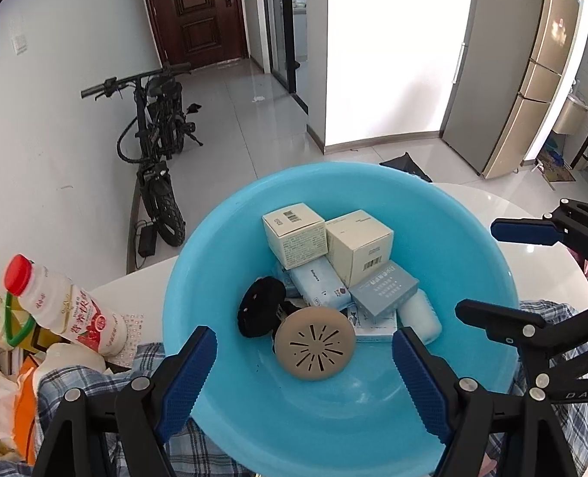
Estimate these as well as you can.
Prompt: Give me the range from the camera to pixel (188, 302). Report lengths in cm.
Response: 20.3 cm

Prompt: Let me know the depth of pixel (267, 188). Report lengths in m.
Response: 0.276 m

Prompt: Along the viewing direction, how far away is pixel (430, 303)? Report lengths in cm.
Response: 25.9 cm

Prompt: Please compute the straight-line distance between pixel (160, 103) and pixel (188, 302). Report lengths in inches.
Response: 60.0 in

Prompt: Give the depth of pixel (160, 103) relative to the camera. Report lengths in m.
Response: 1.263 m

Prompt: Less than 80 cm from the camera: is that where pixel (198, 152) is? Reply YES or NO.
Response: NO

